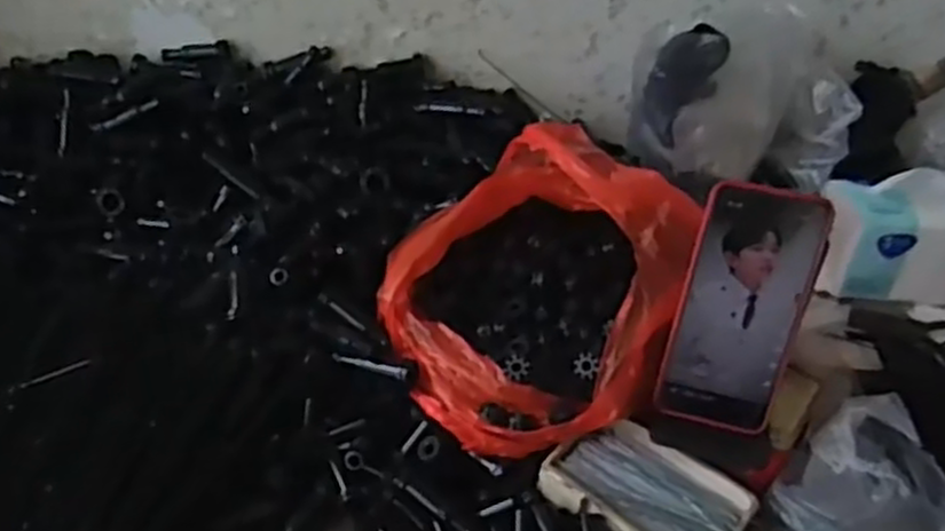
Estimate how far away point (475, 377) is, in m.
0.568
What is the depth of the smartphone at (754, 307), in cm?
56.9
